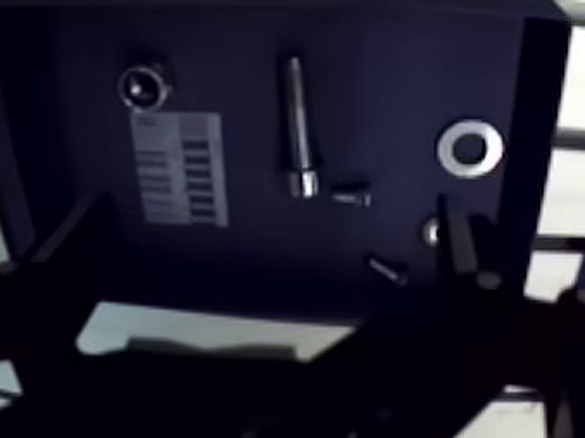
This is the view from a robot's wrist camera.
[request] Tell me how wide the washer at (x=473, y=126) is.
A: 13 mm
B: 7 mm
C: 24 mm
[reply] C
